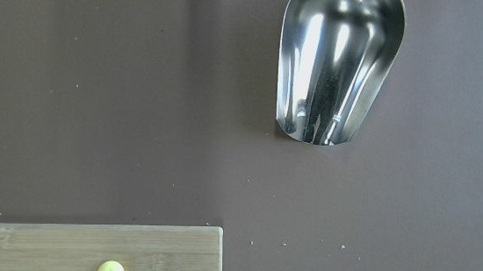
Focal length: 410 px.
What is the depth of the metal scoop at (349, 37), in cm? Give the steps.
Physical size: about 9.4 cm
Opposite edges: (282, 29), (400, 43)
Size in pixels = sqrt((400 - 282)^2 + (43 - 29)^2) = 119 px
Depth = focal length * physical size / size in pixels = 410 * 9.4 / 119 = 32.4 cm
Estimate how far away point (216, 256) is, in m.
0.344
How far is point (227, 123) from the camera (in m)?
0.361
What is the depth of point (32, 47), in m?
0.363
